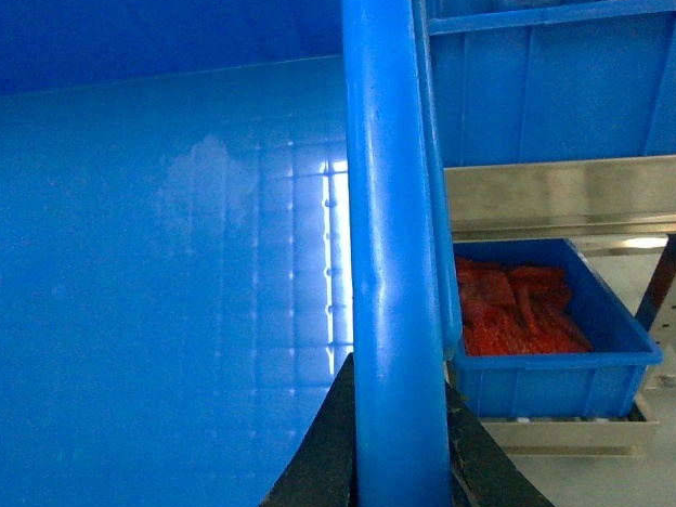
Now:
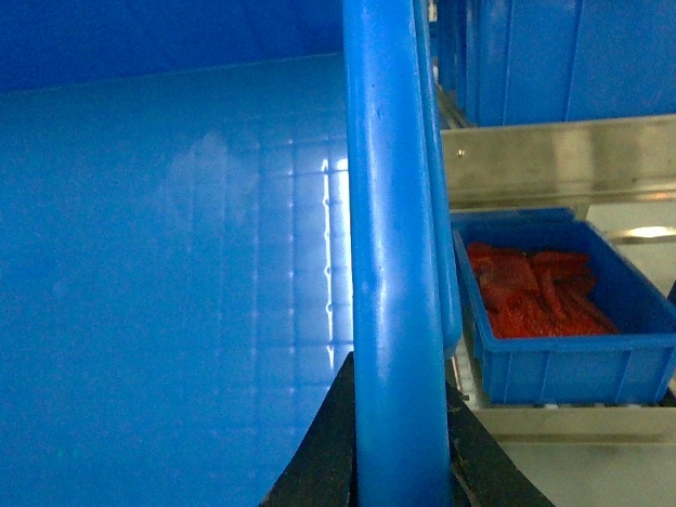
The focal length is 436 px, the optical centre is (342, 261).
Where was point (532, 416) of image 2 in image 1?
[504, 429]
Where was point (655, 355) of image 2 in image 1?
[620, 373]
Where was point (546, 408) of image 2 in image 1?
[518, 422]
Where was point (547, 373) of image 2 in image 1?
[518, 389]
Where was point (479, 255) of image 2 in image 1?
[459, 269]
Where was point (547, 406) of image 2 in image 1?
[519, 420]
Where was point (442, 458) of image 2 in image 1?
on the gripper
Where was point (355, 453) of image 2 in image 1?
on the gripper
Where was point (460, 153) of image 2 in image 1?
hidden
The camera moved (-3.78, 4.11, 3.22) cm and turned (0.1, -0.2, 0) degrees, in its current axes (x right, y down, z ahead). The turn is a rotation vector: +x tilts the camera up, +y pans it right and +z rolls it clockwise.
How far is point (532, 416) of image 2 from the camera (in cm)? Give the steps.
Same point in image 1: (504, 429)
Lens distortion: small
Without the rotation = (504, 429) rotated by (-0.1, 0.2, 0) degrees = (506, 430)
Shift in x = 506 - 532 = -26 px
Pixels from centre = 506 - 342 = 164 px
Depth = (focal length * move right - pixels from centre * move ahead) / shift = (436 * (-3.78) - 164 * 3.22) / (-26) = (-1648.08 - 528.08) / (-26) = -2176.16 / (-26) = 83.7 cm
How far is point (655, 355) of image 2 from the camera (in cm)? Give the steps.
Same point in image 1: (620, 373)
Lens distortion: small
Without the rotation = (620, 373) rotated by (-0.1, 0.2, 0) degrees = (622, 374)
Shift in x = 622 - 655 = -33 px
Pixels from centre = 622 - 342 = 280 px
Depth = (focal length * move right - pixels from centre * move ahead) / shift = (436 * (-3.78) - 280 * 3.22) / (-33) = (-1648.08 - 901.6) / (-33) = -2549.68 / (-33) = 77.3 cm
